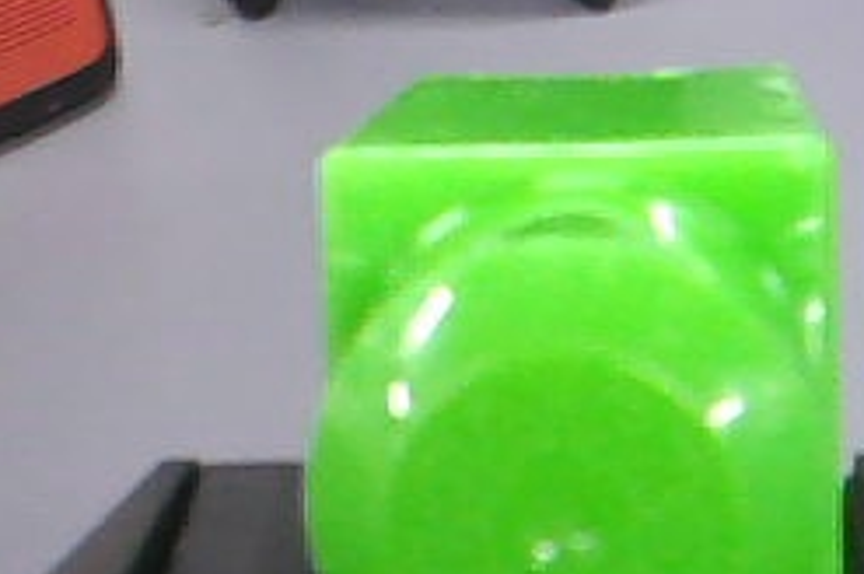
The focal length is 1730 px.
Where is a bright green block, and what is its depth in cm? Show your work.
Location: (575, 488)
Edge pixels: (313, 533), (837, 533)
Size in pixels = 837 − 313 = 524 px
Physical size ≈ 2.9 cm
Depth = focal length × physical size / size in pixels = 1730 × 2.9 / 524 = 9.6 cm
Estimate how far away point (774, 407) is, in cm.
9.5
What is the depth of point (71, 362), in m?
1.526
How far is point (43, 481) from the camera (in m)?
1.431
